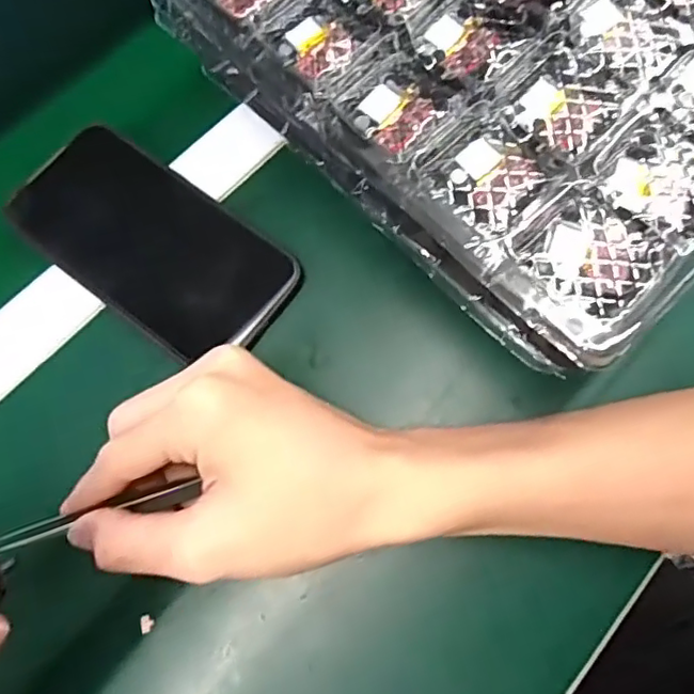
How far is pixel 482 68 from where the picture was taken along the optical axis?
0.857 ft

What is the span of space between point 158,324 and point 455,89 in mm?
194

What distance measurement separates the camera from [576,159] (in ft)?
0.806

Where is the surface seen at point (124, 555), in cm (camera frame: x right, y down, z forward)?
(-8.3, 7.7, 26.8)

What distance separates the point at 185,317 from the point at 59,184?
0.371 ft

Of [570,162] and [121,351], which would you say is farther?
[121,351]

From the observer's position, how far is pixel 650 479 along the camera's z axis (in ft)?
0.857

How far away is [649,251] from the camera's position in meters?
0.232

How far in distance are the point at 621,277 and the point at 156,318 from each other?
234mm

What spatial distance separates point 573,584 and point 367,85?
10.28 inches

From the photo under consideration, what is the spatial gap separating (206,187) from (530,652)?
0.295 meters

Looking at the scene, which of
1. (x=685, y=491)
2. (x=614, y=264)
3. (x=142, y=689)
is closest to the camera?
(x=614, y=264)

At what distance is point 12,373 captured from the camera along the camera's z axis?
0.368 m

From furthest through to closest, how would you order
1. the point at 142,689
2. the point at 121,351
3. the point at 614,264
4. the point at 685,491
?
the point at 121,351 > the point at 142,689 > the point at 685,491 > the point at 614,264

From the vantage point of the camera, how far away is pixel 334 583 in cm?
31.9

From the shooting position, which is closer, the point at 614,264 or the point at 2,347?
the point at 614,264

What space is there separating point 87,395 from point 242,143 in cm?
16.4

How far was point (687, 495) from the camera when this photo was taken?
0.851 ft

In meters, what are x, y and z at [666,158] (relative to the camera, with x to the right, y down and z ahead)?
(0.139, -0.082, 0.244)

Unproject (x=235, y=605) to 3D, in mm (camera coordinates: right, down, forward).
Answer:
(-49, 116, 319)

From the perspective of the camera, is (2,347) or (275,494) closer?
(275,494)

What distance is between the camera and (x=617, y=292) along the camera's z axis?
23.2 centimetres

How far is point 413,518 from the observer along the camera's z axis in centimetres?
26.2
